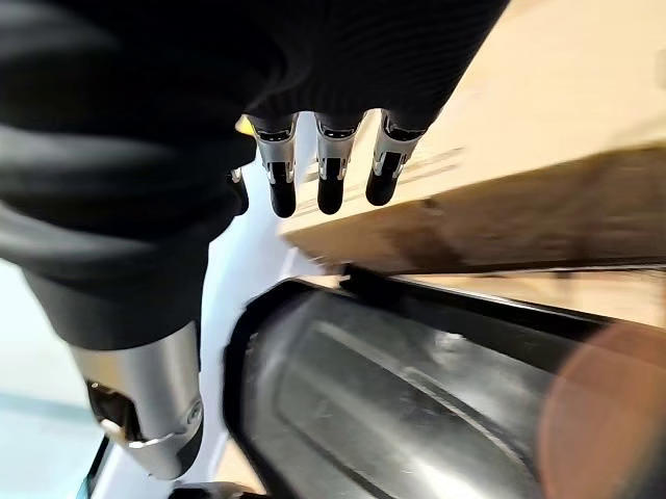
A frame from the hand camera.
From the viewpoint of this photo, the point at (573, 211) is 11.9 centimetres away.
The point at (517, 366) has a depth from the camera of 12.6 centimetres.
The point at (649, 406) sits 9.9 centimetres from the camera.
Of the point at (66, 224) and the point at (593, 191), the one farther from the camera is the point at (593, 191).
The point at (573, 211) and the point at (593, 191) sit about 1.1 centimetres from each other.
In this photo, of the point at (236, 145) and the point at (608, 434), the more distant one is the point at (608, 434).
